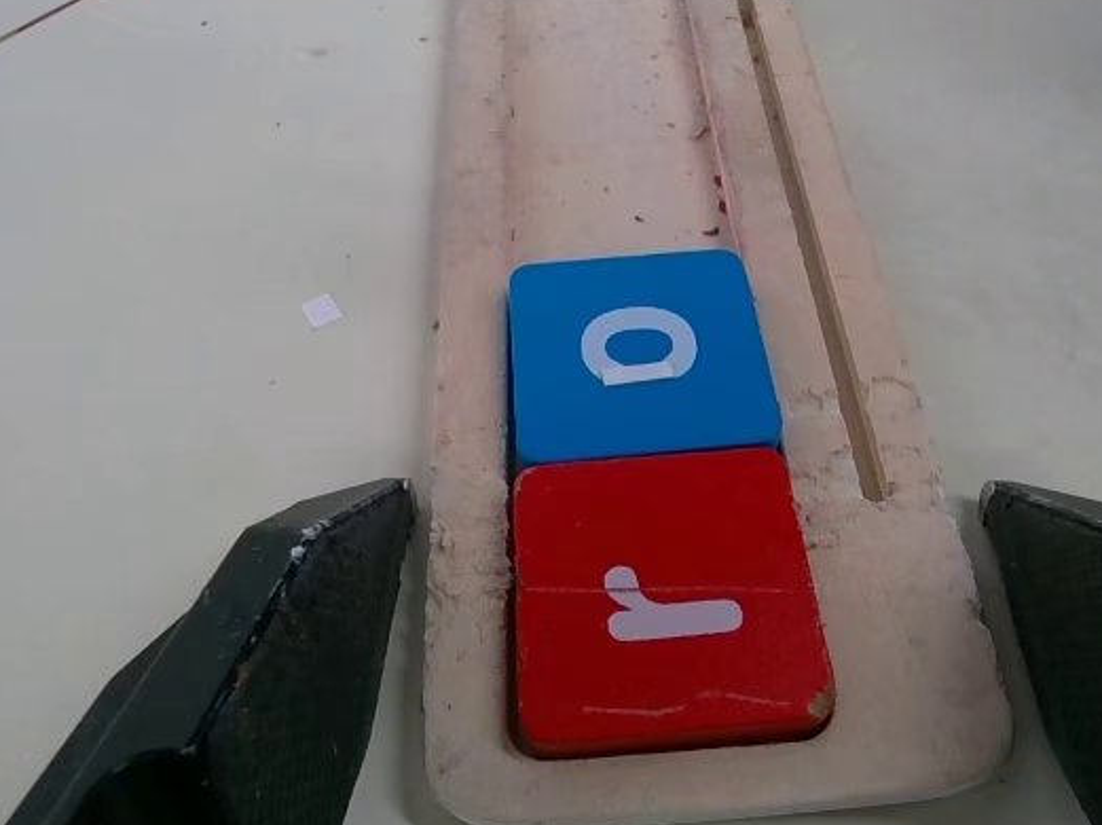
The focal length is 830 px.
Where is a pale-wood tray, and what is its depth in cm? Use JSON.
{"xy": [644, 191], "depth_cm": 12.8}
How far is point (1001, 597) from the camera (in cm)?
9.9
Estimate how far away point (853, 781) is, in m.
0.081
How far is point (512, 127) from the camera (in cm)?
13.5
